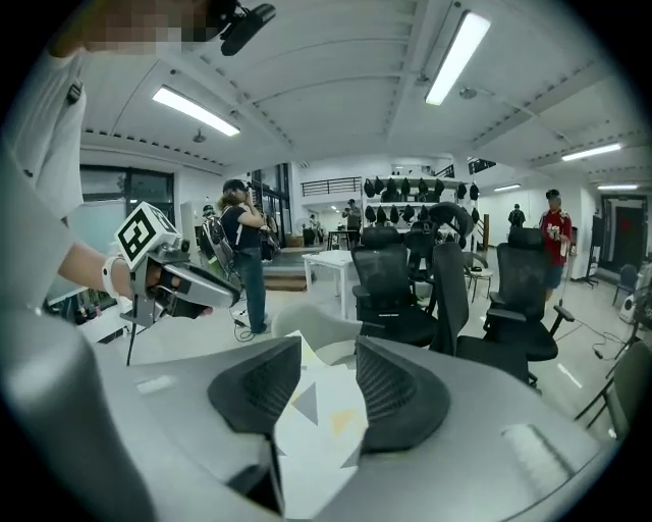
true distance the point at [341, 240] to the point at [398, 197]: 2.55 m.
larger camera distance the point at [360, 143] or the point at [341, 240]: The point at [341, 240].
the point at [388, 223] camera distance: 2.33 m.
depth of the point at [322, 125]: 2.16 m.
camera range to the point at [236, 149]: 2.46 m.
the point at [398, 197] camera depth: 2.27 m.
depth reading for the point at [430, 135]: 2.17 m.
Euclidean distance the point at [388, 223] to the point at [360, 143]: 1.78 m.
